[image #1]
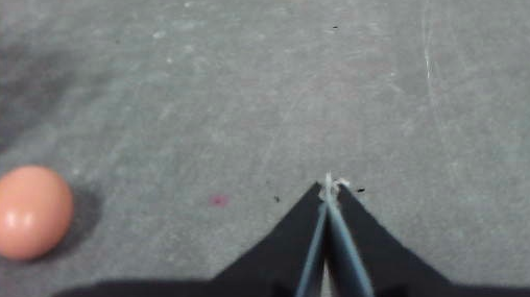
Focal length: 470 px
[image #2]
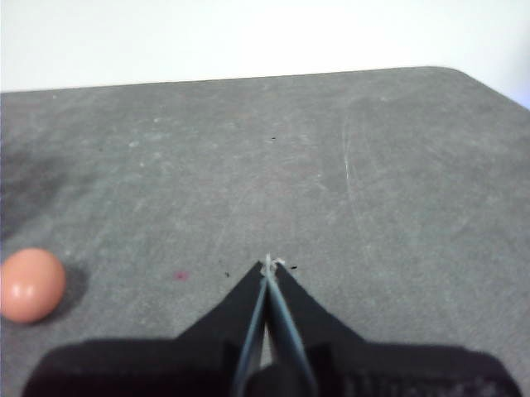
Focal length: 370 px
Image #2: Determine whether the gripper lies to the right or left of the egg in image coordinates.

right

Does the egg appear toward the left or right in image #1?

left

